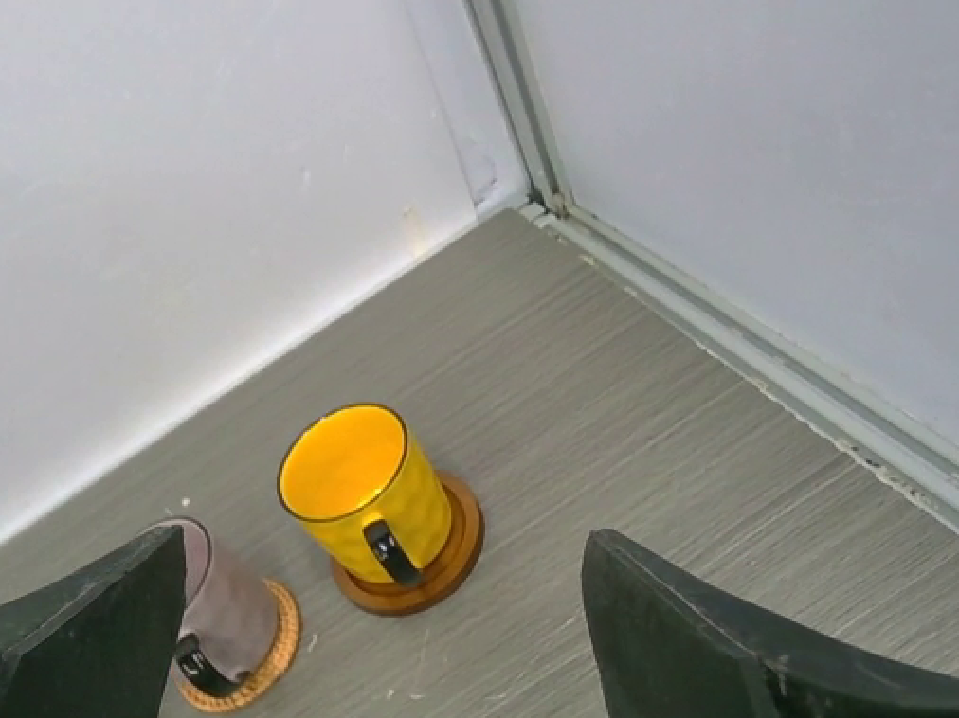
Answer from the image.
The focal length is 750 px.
lateral correction for the mauve cup @ (232, 616)	Left.
remaining gripper advance to the yellow cup @ (357, 480)	0.21 m.
sideways offset of the yellow cup @ (357, 480) from fingertips	0.02 m to the left.
fingertips to the woven coaster @ (270, 673) along approach axis	0.12 m.
fingertip advance needed to reach the mauve cup @ (232, 616)	0.13 m.
side offset from the gripper to the woven coaster @ (270, 673)	0.08 m to the left.
